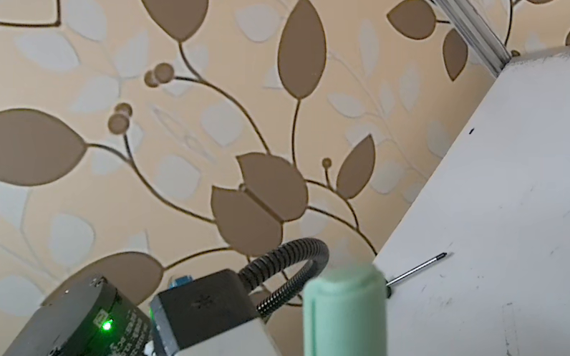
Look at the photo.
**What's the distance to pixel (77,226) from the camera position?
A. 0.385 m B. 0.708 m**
B.

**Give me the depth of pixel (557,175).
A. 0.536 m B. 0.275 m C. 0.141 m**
A.

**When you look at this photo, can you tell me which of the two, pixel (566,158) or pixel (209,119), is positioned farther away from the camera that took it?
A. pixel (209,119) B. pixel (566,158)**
A.

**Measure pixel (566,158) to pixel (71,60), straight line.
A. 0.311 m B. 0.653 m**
B.

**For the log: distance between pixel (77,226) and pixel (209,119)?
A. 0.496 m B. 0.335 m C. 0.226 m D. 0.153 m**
C.

